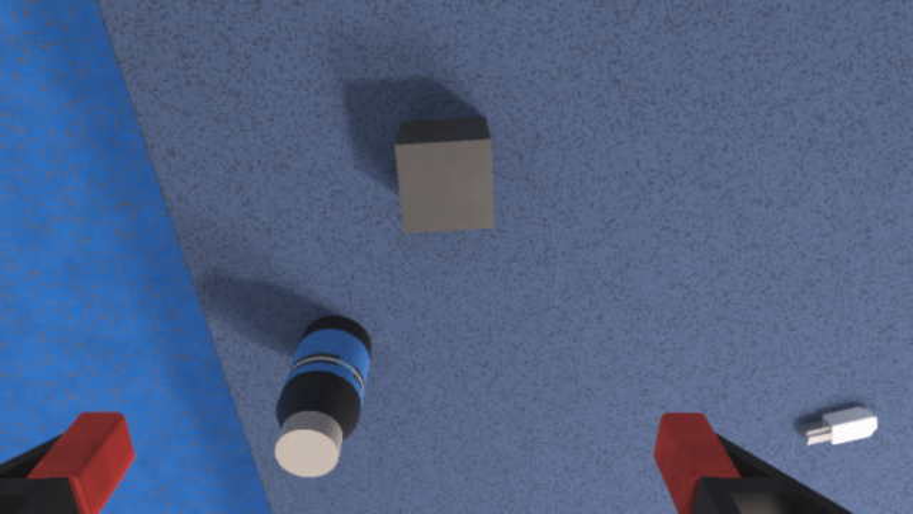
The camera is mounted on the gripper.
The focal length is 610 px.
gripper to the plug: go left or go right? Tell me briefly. Easy: right.
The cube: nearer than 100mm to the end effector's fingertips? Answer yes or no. No.
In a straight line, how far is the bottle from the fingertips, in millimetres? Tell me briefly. The bottle is 186mm away.
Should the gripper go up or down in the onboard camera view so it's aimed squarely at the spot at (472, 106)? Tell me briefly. That's a move up.
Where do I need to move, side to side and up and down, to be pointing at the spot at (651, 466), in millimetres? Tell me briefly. 150mm to the right and 220mm down.
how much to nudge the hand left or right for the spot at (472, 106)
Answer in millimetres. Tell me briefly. Estimate: 24mm to the right.
